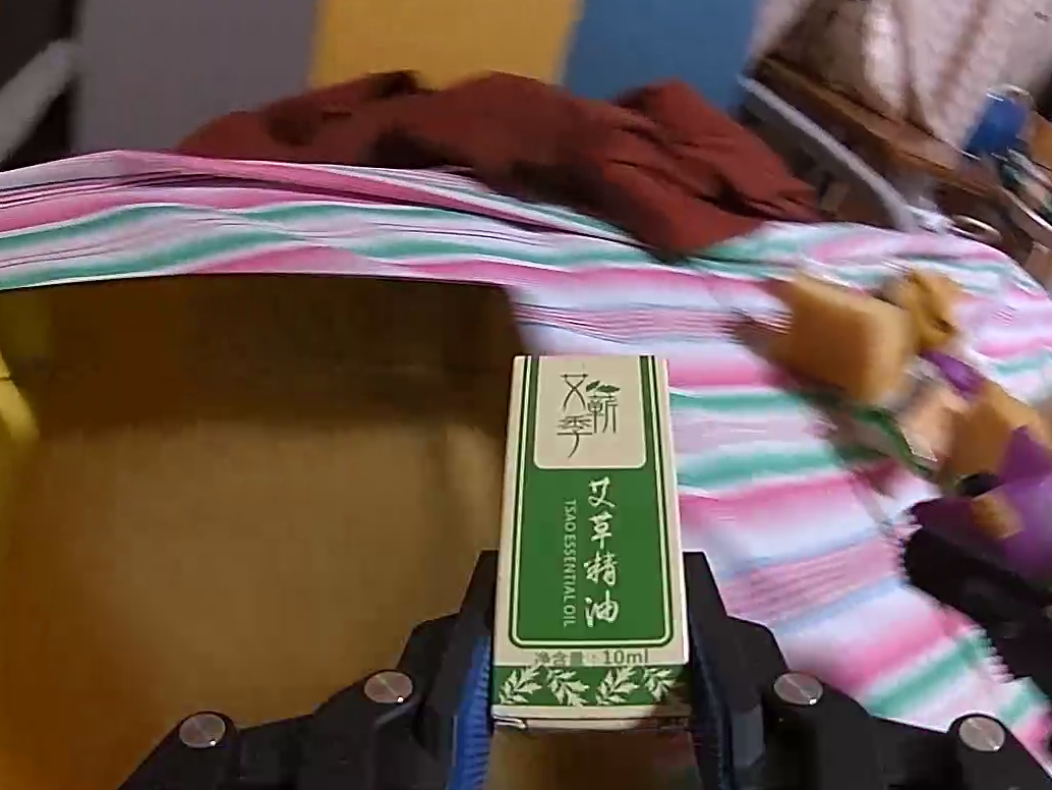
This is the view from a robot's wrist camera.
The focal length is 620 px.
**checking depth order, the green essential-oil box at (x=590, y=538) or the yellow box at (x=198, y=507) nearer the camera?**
The nearer one is the green essential-oil box.

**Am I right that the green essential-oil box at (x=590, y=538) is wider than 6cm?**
no

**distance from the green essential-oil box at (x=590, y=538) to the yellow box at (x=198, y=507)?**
That's roughly 185mm.

